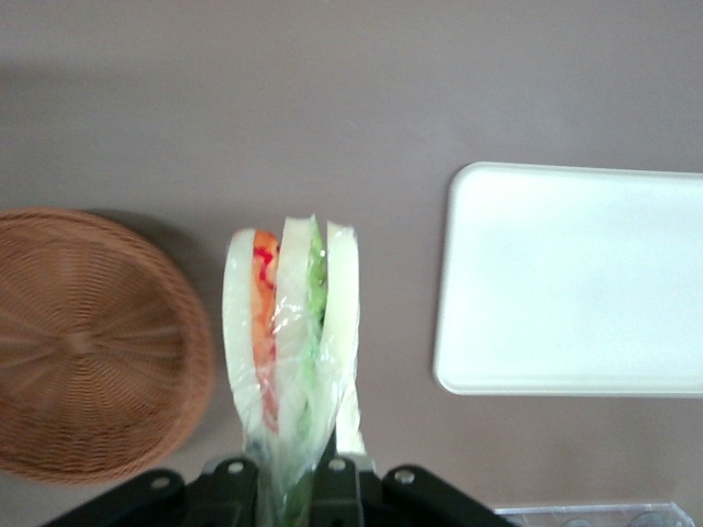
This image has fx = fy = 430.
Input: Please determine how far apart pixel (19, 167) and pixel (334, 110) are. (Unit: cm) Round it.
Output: 32
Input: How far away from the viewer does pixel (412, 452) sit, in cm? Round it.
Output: 53
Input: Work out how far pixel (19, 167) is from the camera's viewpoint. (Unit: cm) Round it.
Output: 42
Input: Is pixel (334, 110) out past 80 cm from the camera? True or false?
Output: False.
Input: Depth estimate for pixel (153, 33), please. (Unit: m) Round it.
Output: 0.41
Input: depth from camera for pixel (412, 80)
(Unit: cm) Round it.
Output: 43
